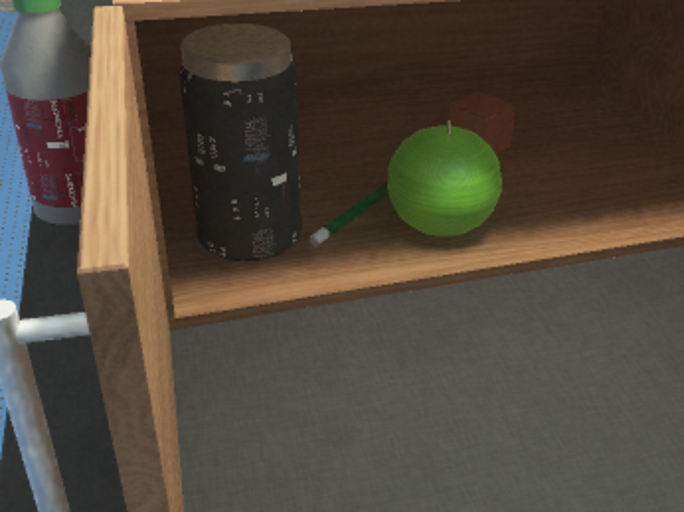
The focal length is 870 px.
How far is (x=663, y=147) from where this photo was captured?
76.5cm

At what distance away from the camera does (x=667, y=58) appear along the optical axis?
767 mm

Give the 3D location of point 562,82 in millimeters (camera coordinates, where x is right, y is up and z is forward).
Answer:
(228, 180, 885)

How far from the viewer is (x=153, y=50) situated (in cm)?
77.4

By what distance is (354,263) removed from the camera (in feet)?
2.011

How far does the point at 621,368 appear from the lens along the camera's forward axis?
533mm

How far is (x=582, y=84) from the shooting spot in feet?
2.893

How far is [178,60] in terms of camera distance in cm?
78.4

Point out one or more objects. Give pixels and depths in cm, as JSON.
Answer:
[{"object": "pen", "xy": [348, 214], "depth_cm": 65.3}, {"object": "block", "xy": [485, 119], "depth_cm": 71.7}, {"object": "bottle", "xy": [48, 99], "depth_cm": 61.6}]

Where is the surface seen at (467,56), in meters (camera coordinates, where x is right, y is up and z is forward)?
(0.124, 0.197, 0.853)

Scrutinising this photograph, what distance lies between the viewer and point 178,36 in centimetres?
77.3
